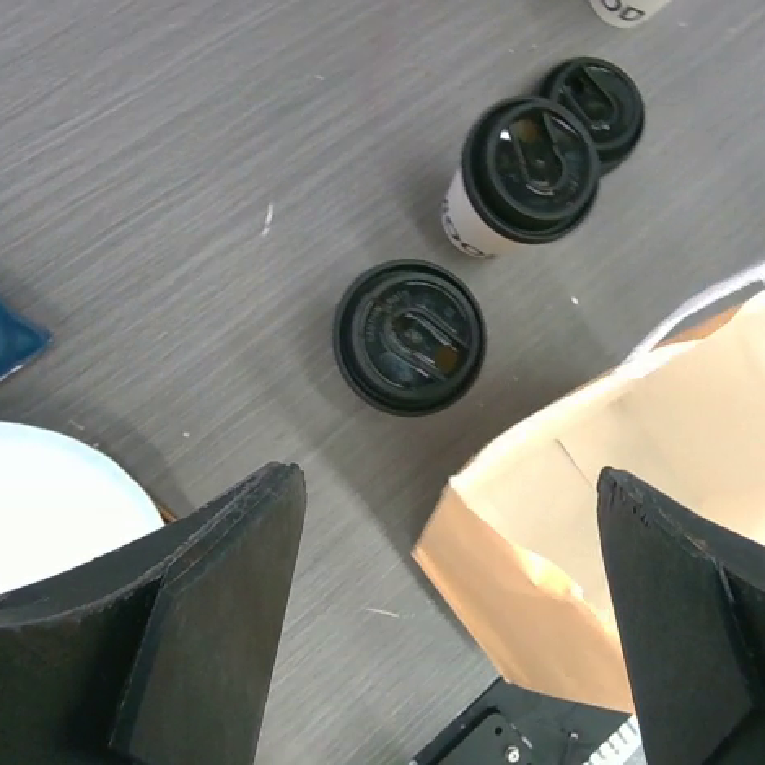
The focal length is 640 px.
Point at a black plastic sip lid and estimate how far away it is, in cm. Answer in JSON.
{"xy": [407, 321], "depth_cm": 35.4}
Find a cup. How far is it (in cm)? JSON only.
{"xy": [523, 187], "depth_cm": 37.5}
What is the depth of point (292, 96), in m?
0.456
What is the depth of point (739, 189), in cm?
56.0
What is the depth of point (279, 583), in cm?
12.8
